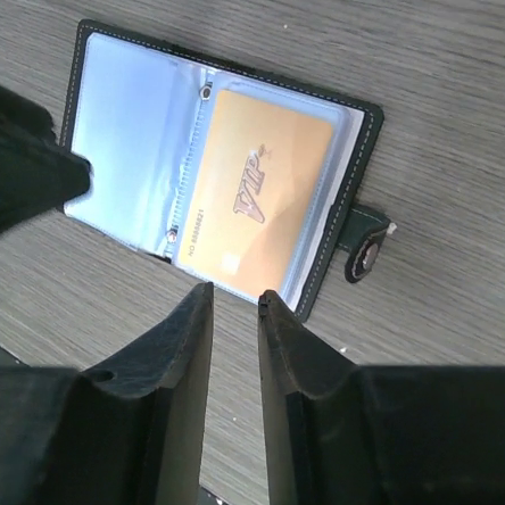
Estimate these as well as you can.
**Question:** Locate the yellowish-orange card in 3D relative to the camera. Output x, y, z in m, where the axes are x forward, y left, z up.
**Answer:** (0.193, -0.010, 0.039)

